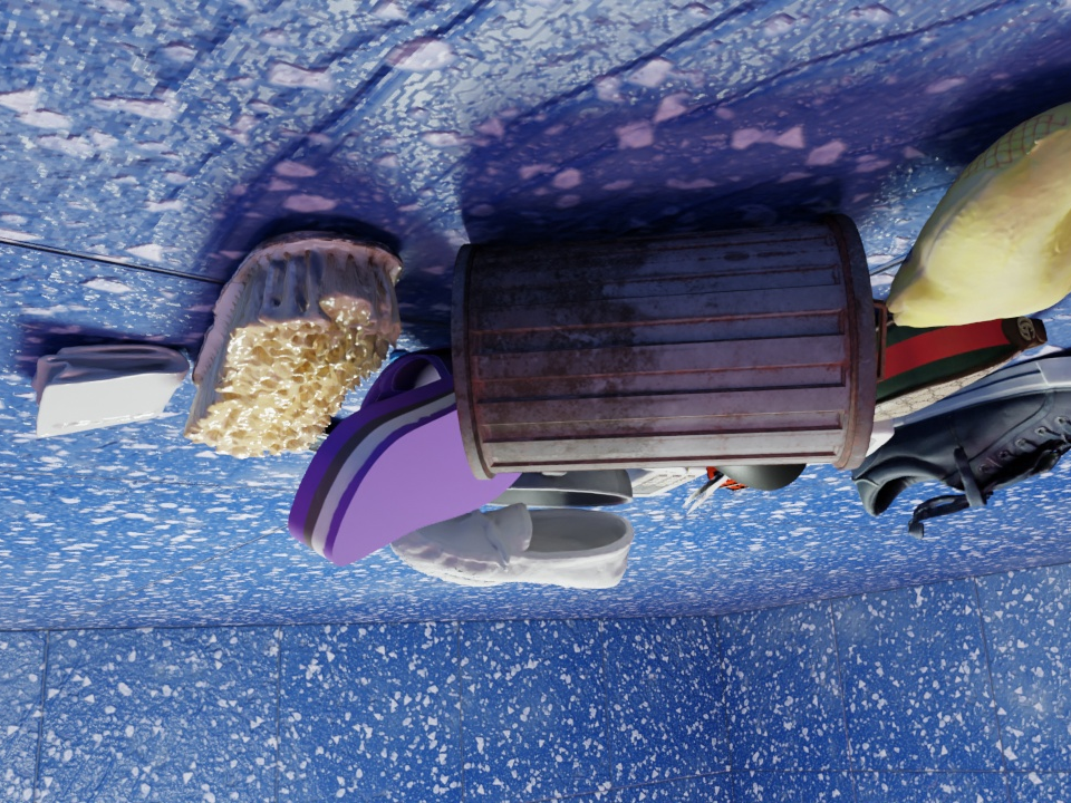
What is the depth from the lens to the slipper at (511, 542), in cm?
97.7
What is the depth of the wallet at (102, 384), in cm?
66.1
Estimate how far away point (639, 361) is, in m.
0.46
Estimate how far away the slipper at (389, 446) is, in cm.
62.0
